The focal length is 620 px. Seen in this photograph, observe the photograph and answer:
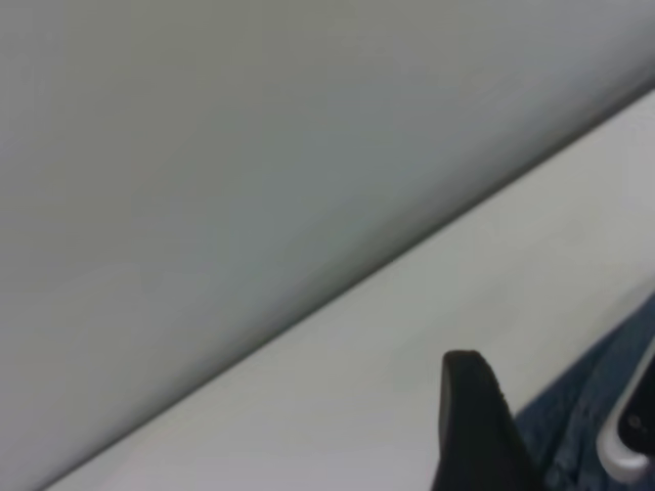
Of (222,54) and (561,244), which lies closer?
(222,54)

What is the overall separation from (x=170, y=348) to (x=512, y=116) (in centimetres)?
39.1

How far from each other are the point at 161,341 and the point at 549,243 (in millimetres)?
365

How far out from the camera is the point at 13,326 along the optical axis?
1.520ft

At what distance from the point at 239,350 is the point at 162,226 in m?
0.216

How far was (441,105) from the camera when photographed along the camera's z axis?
0.539 m

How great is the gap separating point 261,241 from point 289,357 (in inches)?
5.60

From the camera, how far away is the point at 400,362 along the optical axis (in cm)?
58.1

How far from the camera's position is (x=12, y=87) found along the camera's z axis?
0.358 metres

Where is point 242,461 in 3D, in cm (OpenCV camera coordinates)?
(-8.6, 19.6, 58.8)

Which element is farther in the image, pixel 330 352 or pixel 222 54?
pixel 330 352

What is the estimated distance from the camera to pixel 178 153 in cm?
43.8

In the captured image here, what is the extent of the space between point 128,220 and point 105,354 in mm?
148

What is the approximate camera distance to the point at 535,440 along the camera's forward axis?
0.501 meters

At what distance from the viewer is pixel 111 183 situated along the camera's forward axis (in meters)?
0.423

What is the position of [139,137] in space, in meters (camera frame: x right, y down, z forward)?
(-0.128, -0.076, 0.414)

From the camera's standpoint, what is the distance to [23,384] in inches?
19.95

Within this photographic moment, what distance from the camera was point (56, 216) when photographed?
41.8cm

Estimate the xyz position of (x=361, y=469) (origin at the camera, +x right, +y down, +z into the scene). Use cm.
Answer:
(2.3, 18.7, 54.4)

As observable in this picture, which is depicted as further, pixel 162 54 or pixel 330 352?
pixel 330 352

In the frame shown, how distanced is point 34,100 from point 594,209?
460mm
